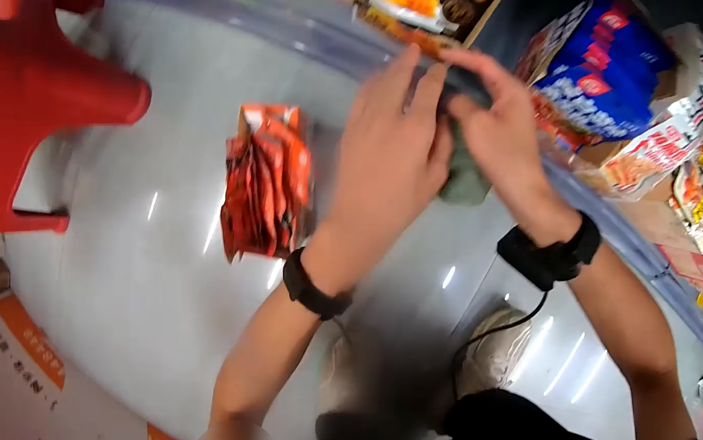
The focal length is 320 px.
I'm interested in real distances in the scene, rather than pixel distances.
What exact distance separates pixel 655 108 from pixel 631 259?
329 millimetres

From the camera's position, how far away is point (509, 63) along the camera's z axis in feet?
0.998

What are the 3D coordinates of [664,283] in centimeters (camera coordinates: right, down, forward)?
(59.8, 12.1, 37.8)

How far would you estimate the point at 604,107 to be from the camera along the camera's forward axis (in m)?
0.203

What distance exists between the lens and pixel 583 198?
34.5cm

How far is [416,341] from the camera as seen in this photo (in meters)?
0.521

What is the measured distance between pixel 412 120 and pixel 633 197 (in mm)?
296

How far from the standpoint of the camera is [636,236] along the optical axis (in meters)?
0.344

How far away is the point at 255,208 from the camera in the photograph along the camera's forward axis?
35.1cm

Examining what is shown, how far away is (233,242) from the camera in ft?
1.102

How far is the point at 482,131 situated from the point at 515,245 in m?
0.122

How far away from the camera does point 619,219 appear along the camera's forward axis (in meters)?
0.337

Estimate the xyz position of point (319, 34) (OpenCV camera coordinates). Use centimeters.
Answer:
(-4.3, -22.2, 33.5)

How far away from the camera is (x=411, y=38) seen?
268 mm

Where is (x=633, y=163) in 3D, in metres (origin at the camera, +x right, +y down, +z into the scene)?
(0.303, -0.065, 0.240)
